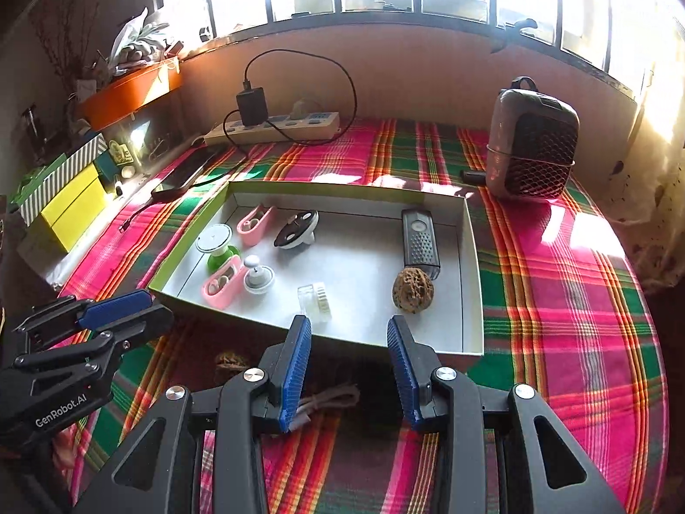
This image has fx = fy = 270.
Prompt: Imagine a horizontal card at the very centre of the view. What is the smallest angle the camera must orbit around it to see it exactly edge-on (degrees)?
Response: 48°

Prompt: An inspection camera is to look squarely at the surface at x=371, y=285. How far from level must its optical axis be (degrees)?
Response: 90°

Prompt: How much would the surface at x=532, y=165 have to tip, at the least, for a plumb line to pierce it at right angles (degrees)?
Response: 88°

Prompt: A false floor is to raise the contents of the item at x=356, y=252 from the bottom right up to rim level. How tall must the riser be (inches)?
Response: 1.2 in

